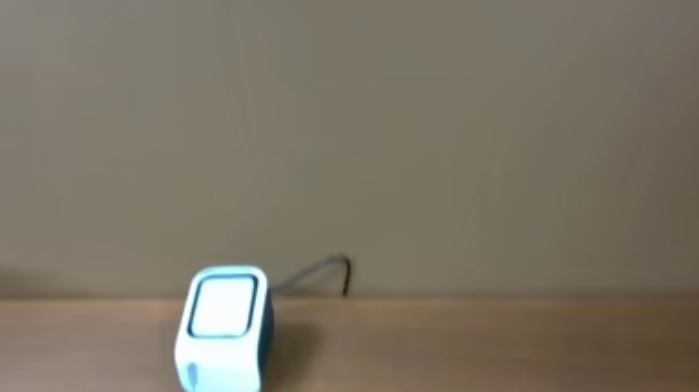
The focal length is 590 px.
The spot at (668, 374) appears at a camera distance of 22.9 in.
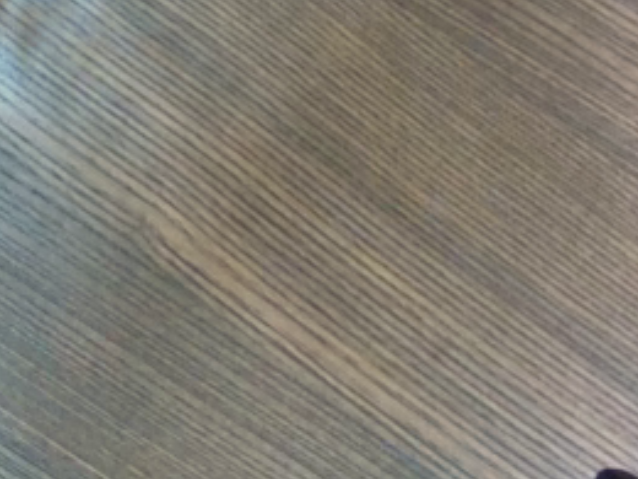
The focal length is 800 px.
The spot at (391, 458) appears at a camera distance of 8.9 in.
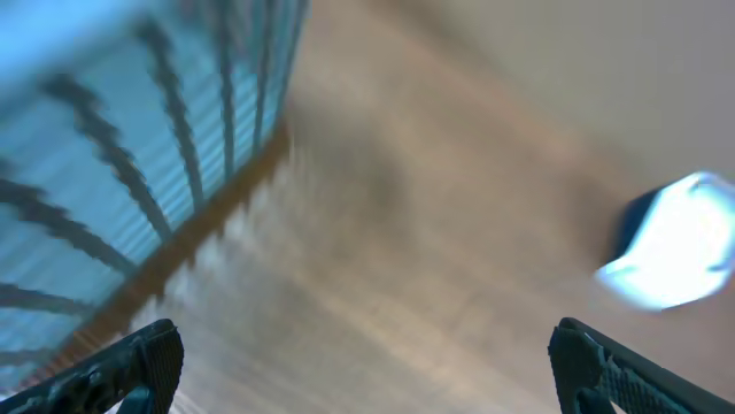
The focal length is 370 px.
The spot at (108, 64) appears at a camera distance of 5.2 in.
